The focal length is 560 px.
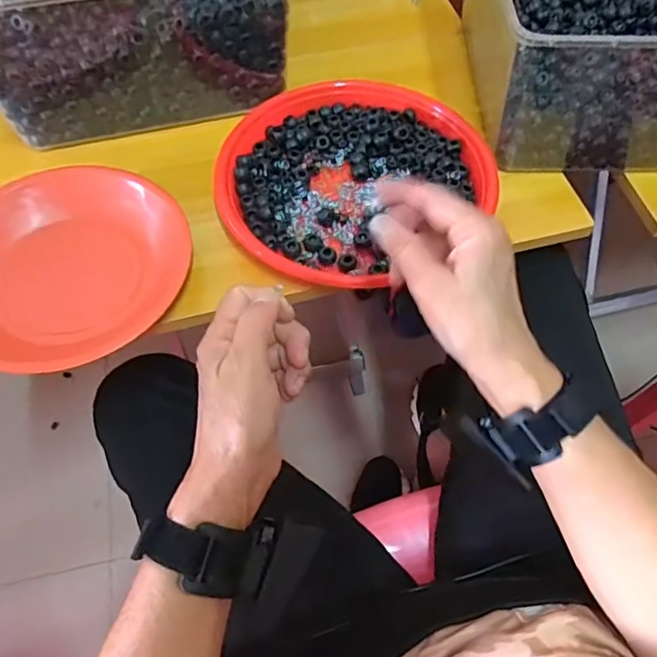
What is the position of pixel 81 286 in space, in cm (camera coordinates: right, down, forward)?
(-19.8, -3.4, 45.6)

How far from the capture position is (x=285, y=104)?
0.534 meters

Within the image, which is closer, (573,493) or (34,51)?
(573,493)

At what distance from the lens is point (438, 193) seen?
13.38 inches

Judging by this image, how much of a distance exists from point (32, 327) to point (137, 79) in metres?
0.225

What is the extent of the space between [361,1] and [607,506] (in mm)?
735

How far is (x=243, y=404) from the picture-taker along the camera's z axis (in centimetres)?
30.1

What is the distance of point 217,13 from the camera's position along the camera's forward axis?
465mm

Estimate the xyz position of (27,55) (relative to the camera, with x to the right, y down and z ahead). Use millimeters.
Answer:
(-247, -225, 477)

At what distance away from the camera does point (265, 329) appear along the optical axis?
12.85 inches

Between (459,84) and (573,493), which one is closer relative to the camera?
(573,493)

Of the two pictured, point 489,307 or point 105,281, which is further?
point 105,281

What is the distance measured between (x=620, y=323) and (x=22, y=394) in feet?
3.858

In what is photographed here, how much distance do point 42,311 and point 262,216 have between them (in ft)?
0.616

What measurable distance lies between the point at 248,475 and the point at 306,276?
188 millimetres

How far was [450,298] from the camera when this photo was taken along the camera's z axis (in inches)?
12.39

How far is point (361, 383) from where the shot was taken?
0.932 metres

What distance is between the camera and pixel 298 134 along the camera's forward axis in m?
0.524

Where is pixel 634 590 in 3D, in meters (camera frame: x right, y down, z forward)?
(0.175, 0.150, 0.305)

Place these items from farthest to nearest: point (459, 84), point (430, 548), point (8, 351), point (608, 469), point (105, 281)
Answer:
point (459, 84) → point (430, 548) → point (105, 281) → point (8, 351) → point (608, 469)

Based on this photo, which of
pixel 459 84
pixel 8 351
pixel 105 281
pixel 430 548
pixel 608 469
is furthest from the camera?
pixel 459 84

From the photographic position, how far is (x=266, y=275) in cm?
45.7

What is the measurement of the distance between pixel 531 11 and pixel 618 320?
79.2cm
